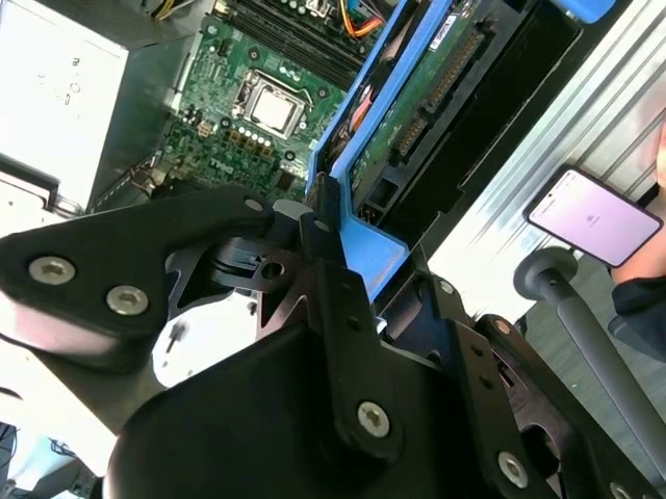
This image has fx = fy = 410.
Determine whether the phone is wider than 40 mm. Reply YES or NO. YES
